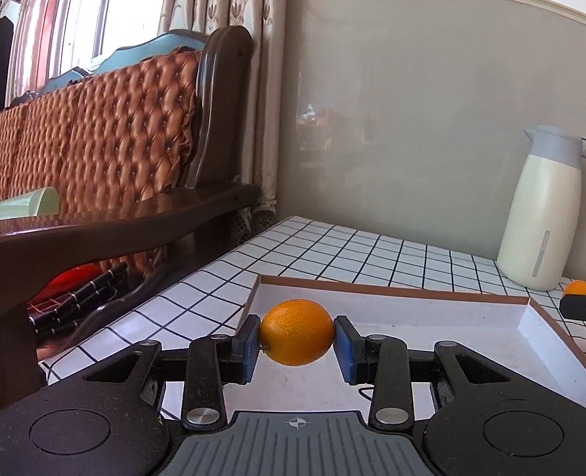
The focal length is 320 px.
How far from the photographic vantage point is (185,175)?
0.567 meters

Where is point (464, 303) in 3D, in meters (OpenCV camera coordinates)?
(0.191, 0.072, 0.318)

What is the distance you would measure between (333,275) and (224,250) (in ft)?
0.910

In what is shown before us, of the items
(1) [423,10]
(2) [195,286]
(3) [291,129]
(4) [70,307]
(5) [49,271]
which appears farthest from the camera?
(3) [291,129]

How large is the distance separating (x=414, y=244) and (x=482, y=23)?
48.3 cm

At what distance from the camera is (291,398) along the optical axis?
0.230 meters

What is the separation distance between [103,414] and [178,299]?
1.020 ft

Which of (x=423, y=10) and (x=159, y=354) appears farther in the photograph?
(x=423, y=10)

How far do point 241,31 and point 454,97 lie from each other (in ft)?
1.441

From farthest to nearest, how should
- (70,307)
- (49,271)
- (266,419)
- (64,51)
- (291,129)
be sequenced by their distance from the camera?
(64,51)
(291,129)
(70,307)
(49,271)
(266,419)

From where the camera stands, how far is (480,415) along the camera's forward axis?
53 millimetres

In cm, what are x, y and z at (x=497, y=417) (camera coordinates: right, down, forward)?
(4.4, 3.9, 5.2)

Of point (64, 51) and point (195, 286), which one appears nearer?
point (195, 286)

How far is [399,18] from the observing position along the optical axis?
0.518 m

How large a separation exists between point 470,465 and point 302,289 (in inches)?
11.27

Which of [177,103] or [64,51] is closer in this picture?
[177,103]

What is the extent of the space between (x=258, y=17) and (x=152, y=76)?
10.15 inches

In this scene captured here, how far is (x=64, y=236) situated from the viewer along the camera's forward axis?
0.274 metres

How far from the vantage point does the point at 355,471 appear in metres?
0.044

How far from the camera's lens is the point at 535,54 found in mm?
420

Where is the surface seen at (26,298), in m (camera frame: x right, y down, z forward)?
(-0.268, 0.058, 0.238)

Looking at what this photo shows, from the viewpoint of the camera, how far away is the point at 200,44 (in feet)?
1.903

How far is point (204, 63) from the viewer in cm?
52.7
